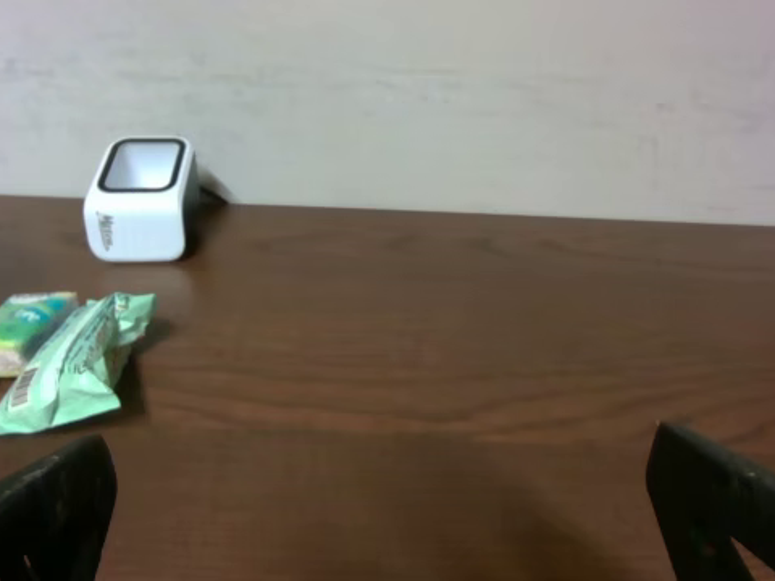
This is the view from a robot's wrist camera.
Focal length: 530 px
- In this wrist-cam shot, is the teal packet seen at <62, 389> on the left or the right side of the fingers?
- left
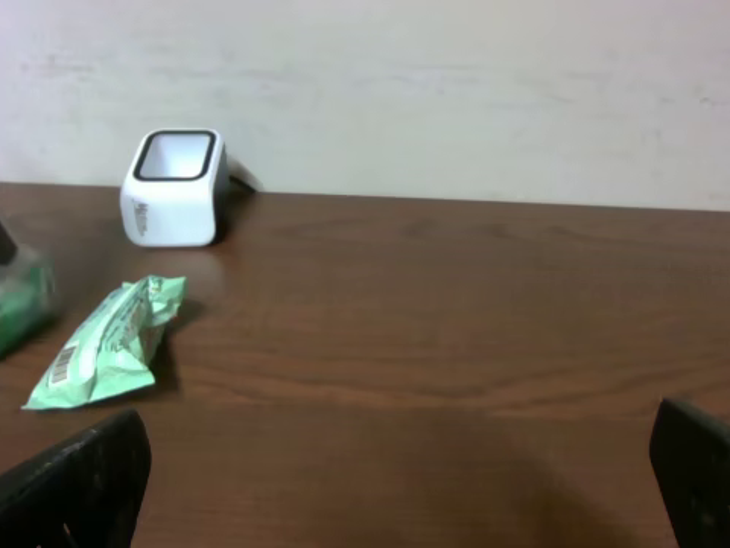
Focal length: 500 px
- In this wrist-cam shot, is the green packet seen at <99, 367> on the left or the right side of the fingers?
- left
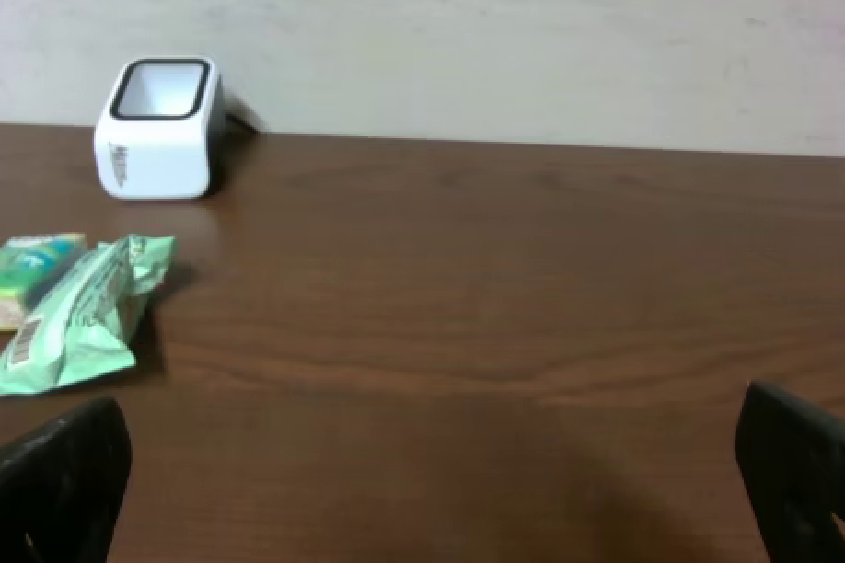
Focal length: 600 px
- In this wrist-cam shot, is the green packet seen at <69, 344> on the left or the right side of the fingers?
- left
